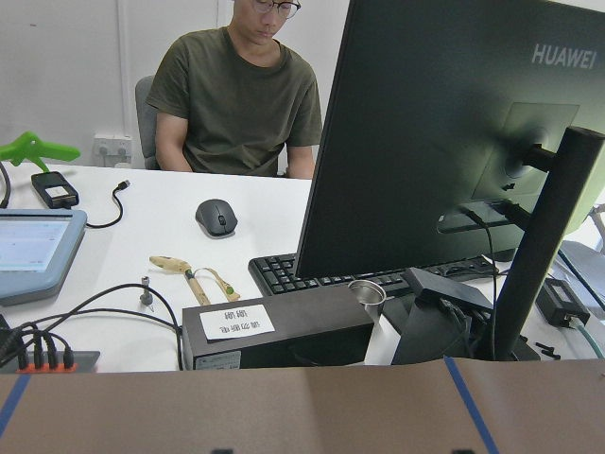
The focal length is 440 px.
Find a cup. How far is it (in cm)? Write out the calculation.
Pixel: (369, 292)
Opposite edges: (359, 280), (382, 310)
Apparent span = √((382 - 359)² + (310 - 280)²) = 38 px
Actual span ≈ 5.8 cm
Distance from the camera = focal length · actual span / apparent span = 440 · 5.8 / 38 = 67.2 cm
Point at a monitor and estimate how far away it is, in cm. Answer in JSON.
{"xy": [448, 89], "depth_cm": 42.3}
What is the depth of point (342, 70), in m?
0.374
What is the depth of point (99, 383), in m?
0.378
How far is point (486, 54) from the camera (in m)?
0.419
